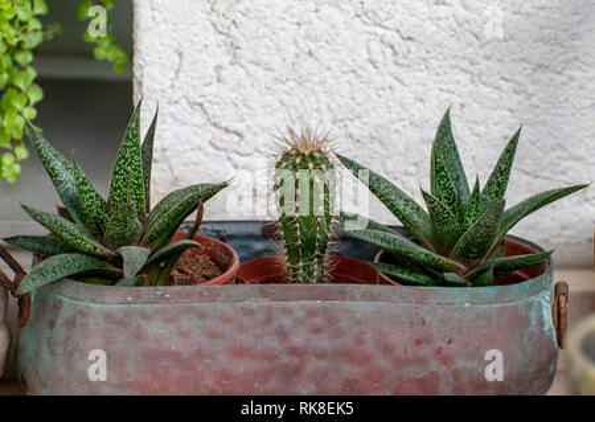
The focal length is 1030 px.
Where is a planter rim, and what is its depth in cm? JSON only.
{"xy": [303, 293], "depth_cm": 65.5}
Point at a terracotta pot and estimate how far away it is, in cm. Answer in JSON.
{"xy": [501, 282], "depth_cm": 74.1}
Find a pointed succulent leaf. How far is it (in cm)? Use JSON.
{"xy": [407, 250], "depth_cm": 67.5}
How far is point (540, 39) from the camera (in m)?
0.818
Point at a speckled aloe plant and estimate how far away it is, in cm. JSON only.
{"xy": [450, 220], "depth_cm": 69.8}
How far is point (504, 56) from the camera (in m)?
0.821
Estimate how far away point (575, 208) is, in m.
0.867
